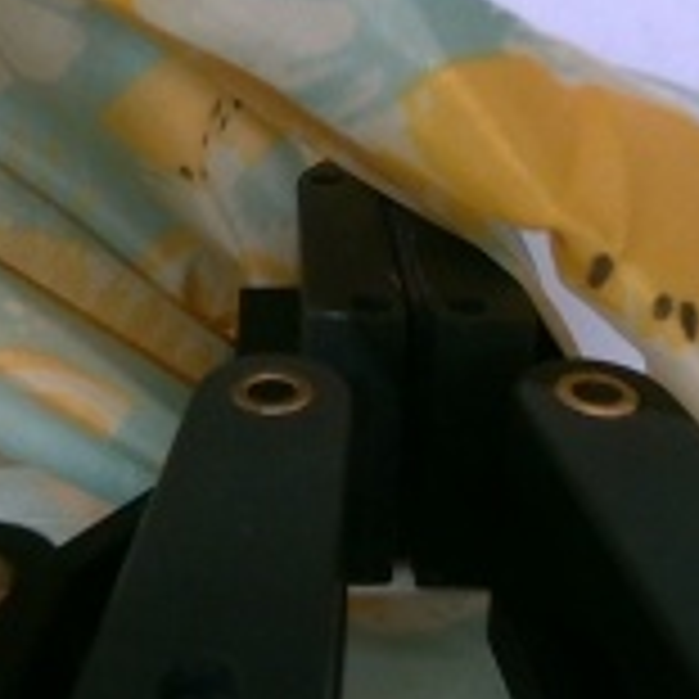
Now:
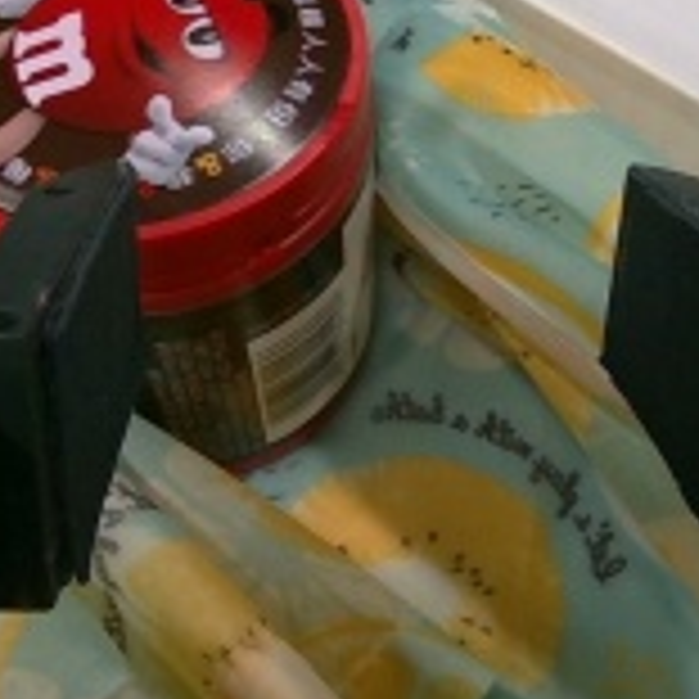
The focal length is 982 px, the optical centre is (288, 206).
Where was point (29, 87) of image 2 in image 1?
out of view
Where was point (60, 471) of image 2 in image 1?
on the gripper
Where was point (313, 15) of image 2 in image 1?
out of view
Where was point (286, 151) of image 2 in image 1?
out of view
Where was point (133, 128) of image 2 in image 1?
out of view
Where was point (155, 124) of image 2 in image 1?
out of view
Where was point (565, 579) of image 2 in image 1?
out of view
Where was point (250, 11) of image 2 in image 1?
out of view
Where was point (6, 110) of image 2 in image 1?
out of view
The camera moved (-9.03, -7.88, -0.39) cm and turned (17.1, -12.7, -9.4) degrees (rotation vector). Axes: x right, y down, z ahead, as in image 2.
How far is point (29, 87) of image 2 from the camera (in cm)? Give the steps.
Match in image 1: out of view, so can't triangulate
Depth by eye ≈ 12.7 cm
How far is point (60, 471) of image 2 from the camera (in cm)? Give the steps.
Match in image 1: it moves with the camera, so can't triangulate
Depth by eye ≈ 7.5 cm
